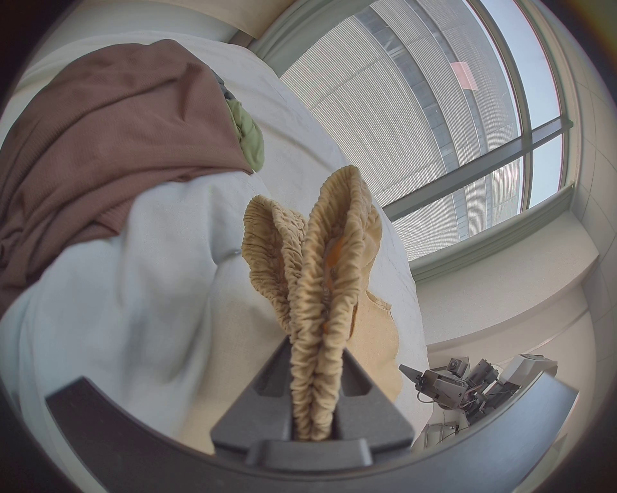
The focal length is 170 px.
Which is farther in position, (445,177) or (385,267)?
(445,177)

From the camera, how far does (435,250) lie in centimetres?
161.6

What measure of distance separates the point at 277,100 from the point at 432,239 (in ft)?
6.131

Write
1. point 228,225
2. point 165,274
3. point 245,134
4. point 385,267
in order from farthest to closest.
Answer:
point 385,267 > point 245,134 > point 228,225 > point 165,274

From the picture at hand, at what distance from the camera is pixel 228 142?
0.528 feet

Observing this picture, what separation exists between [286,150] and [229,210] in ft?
0.949

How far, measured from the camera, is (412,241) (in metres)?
1.584

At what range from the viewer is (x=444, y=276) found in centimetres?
163.6

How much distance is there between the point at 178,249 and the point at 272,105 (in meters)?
0.515

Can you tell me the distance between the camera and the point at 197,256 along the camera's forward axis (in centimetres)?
10.9

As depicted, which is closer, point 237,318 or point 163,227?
point 163,227

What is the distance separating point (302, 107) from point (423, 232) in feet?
5.088

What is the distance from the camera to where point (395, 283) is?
0.648 meters

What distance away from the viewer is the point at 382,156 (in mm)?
1083

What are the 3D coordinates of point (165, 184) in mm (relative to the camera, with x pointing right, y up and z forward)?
(-108, 48, 99)

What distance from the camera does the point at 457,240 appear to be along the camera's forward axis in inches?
58.43

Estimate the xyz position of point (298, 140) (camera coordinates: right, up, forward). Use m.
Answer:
(-0.025, 0.296, 0.416)

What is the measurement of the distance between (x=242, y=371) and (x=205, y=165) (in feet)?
0.628

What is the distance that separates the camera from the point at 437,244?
62.71 inches

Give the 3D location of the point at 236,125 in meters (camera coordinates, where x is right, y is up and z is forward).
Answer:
(-0.093, 0.159, 0.180)

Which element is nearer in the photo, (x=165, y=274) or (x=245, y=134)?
(x=165, y=274)

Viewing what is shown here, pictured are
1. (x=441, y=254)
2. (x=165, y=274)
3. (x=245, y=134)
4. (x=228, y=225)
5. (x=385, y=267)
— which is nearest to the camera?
(x=165, y=274)

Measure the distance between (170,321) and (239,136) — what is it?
220 mm
